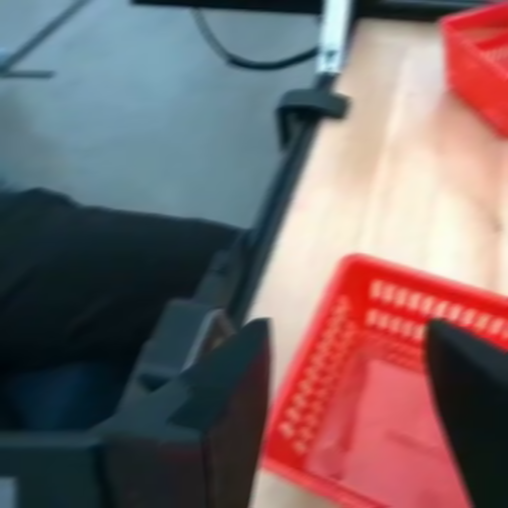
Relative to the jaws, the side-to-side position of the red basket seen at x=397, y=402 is 3.6 cm to the right.
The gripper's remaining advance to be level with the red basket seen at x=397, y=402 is 10.7 cm.
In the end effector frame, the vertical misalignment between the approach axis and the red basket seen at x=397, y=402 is 10.4 cm down.
